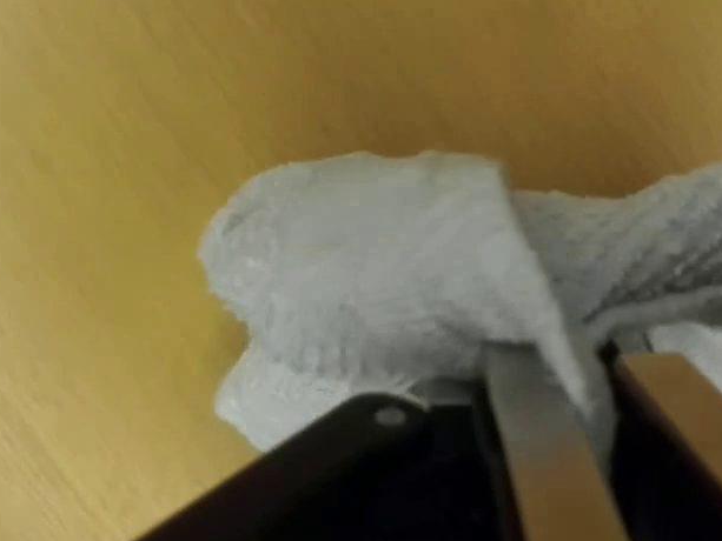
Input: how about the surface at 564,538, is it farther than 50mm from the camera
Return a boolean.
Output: True
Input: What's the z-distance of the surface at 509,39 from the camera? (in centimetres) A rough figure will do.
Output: 30cm
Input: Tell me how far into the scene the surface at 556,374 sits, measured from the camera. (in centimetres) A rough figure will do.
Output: 14cm
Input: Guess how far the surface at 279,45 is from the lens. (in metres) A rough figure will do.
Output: 0.31m
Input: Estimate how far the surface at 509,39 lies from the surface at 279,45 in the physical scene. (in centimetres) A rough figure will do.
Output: 8cm
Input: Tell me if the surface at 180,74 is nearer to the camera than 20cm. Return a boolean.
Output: False
